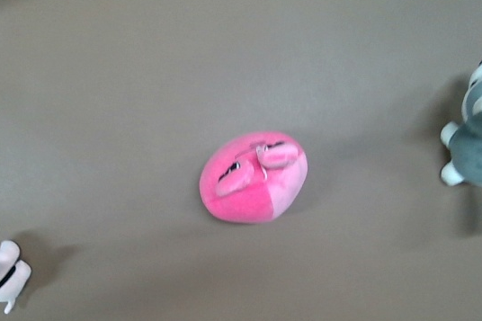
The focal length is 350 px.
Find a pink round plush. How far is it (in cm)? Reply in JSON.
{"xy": [253, 177], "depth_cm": 52.1}
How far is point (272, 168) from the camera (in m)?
0.517
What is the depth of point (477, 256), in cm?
66.0
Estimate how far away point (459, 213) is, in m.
0.653
